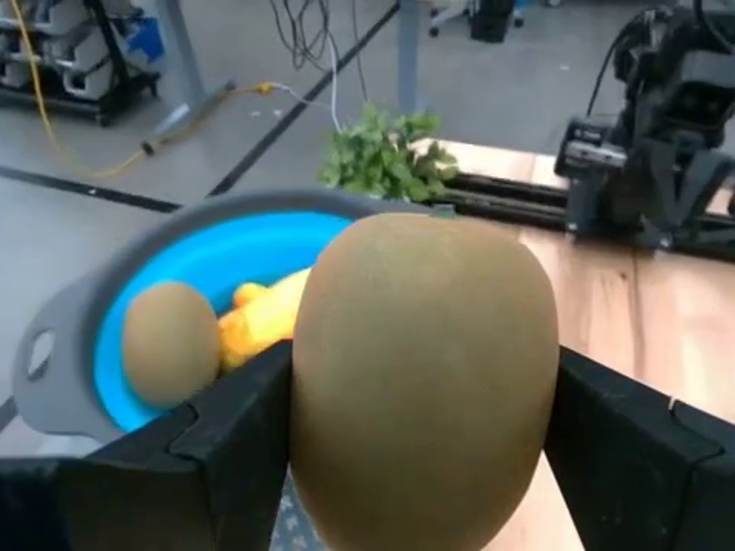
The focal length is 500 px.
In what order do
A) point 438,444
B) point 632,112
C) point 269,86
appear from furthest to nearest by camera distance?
1. point 269,86
2. point 632,112
3. point 438,444

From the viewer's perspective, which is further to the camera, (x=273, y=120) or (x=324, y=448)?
(x=273, y=120)

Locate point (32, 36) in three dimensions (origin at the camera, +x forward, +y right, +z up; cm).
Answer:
(237.1, -160.0, 114.5)

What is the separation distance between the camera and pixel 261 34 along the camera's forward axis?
3.438 meters

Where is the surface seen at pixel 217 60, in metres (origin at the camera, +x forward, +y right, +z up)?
(3.147, -0.951, 1.360)

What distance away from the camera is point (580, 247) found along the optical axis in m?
0.620

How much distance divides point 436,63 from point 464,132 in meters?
0.857

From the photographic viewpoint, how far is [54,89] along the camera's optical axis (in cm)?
259.1

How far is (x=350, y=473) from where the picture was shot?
0.080 metres

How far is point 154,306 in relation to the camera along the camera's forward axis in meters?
0.267

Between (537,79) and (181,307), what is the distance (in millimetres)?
3166

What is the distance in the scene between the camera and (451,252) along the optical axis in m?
0.081

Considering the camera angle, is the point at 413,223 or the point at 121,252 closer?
the point at 413,223

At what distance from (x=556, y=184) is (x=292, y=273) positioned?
505 mm

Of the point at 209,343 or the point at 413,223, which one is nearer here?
the point at 413,223

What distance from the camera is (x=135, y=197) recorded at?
2.174m

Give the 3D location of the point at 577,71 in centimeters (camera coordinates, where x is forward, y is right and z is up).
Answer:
(303.2, 129.1, 125.3)

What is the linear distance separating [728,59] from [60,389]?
48.6 centimetres

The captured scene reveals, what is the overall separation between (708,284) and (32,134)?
3.029 metres

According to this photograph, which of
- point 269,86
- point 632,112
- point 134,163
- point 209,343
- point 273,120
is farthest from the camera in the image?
point 269,86

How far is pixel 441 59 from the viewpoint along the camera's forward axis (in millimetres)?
3203

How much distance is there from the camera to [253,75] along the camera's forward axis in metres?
2.975

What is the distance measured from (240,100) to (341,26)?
1039 mm
